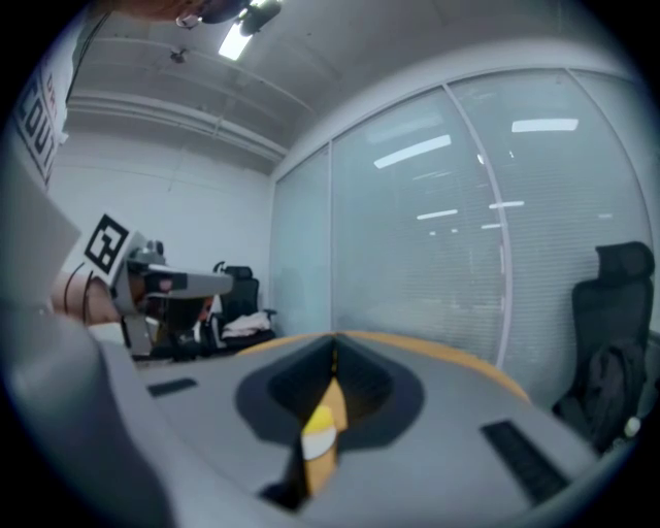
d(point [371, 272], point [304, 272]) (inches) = 27.3
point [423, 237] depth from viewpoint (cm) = 75.7
